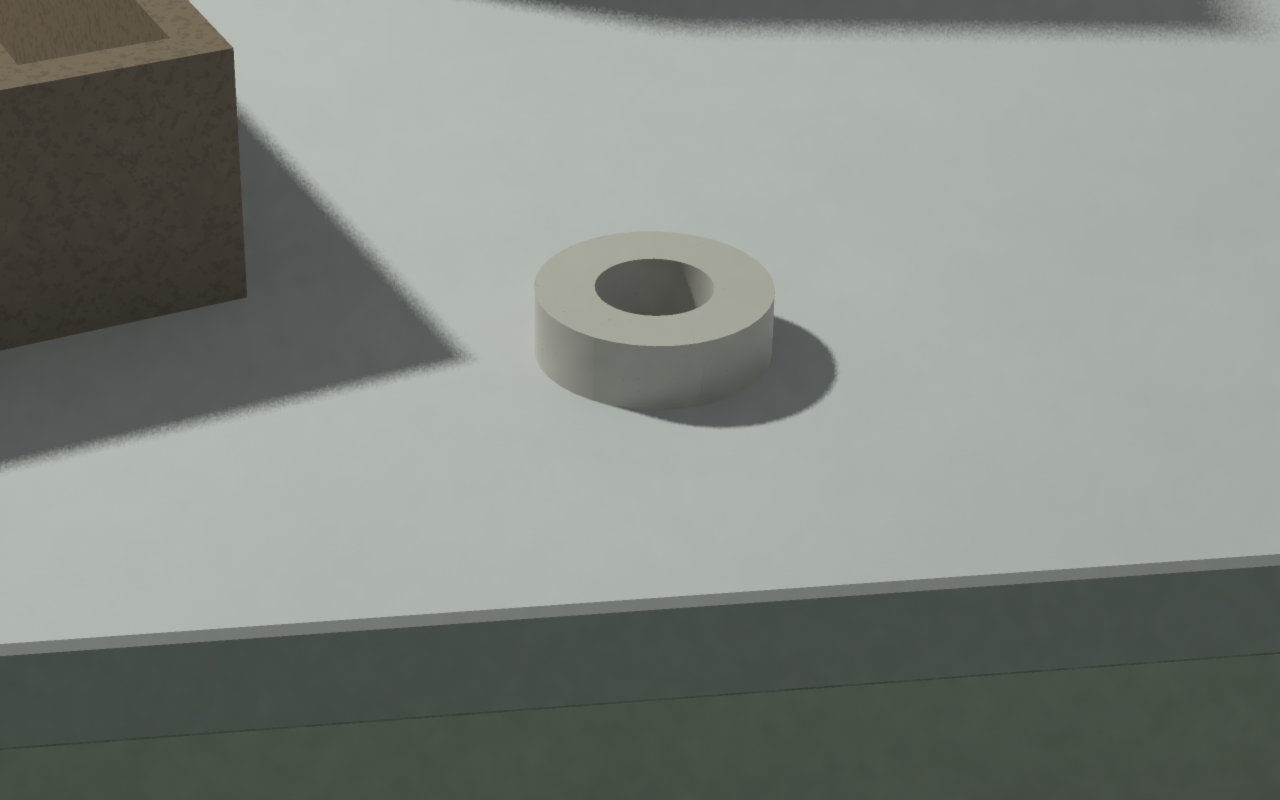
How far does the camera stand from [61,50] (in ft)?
2.98

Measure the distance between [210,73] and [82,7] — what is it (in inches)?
3.70

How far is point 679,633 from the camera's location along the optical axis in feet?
2.36

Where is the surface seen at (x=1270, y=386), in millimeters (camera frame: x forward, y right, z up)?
(806, 168, 4)

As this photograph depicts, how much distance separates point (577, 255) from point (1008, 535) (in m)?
0.15

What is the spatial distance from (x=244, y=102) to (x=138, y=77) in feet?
0.51

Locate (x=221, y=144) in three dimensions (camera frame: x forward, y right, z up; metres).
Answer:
(0.812, -0.112, 0.068)

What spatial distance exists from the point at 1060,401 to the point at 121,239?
25.4 centimetres

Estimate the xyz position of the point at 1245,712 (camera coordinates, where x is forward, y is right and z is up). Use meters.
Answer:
(1.906, 0.381, -0.197)

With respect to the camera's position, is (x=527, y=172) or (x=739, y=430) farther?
(x=527, y=172)

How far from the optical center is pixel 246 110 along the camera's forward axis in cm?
94.2

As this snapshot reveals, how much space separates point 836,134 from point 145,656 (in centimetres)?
32.5

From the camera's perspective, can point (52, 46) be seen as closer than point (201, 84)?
No

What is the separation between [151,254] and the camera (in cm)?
81.8

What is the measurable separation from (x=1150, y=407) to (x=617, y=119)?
0.22 metres

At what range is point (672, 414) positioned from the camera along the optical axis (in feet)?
2.59

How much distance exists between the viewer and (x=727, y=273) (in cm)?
81.5

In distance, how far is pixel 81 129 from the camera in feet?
2.60

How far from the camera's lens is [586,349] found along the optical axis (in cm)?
78.7

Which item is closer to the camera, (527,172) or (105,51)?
(105,51)

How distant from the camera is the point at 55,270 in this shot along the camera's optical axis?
2.647 feet
